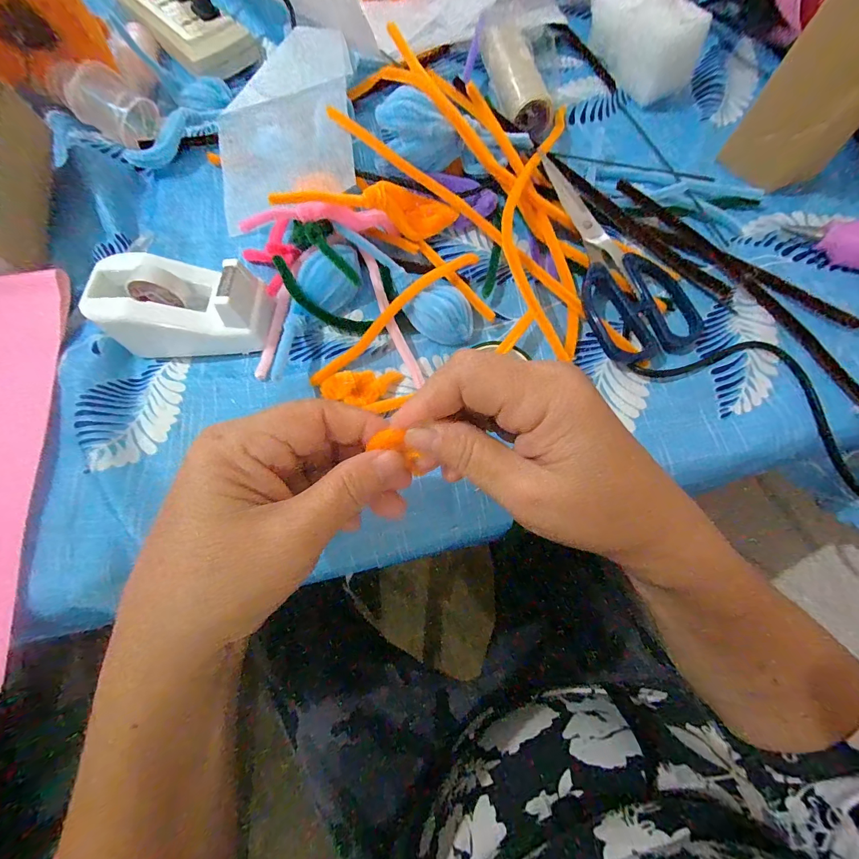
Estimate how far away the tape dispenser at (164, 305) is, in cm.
25.0
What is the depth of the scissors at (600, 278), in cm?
27.1
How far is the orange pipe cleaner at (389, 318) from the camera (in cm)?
26.0
